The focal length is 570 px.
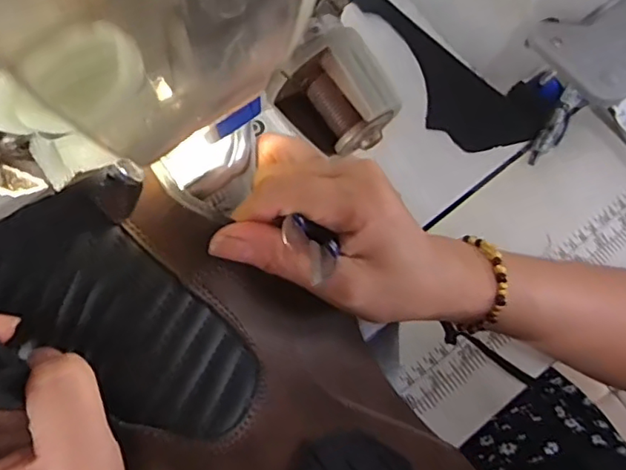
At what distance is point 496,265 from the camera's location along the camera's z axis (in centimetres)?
29.5

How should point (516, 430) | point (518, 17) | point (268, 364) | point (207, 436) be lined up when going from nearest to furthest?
1. point (207, 436)
2. point (268, 364)
3. point (518, 17)
4. point (516, 430)

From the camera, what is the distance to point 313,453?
0.733ft

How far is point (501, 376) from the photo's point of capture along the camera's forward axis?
390 millimetres

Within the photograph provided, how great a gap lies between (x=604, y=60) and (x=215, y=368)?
302 mm

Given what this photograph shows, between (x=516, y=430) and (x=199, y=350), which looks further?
(x=516, y=430)

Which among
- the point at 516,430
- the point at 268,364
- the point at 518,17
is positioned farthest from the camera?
the point at 516,430

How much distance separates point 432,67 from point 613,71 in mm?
138

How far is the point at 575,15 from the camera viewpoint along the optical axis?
0.35 m

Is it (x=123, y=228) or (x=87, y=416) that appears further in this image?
(x=123, y=228)

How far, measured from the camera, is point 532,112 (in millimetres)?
448

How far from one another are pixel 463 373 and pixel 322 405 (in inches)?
6.73

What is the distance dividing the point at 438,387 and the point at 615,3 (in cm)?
27.3

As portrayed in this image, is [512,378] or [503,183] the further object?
[503,183]

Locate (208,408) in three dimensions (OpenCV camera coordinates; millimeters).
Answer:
(-39, 63, 221)

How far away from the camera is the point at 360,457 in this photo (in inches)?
9.33

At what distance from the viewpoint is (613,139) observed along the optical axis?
17.44 inches

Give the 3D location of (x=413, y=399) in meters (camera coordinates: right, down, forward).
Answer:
(0.065, 0.104, 0.392)

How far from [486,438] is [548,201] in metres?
0.23

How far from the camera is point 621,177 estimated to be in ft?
1.44

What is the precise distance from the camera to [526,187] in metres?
0.43

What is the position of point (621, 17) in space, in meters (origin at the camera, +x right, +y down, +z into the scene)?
(0.196, -0.139, 0.354)

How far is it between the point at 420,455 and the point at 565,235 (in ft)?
0.75
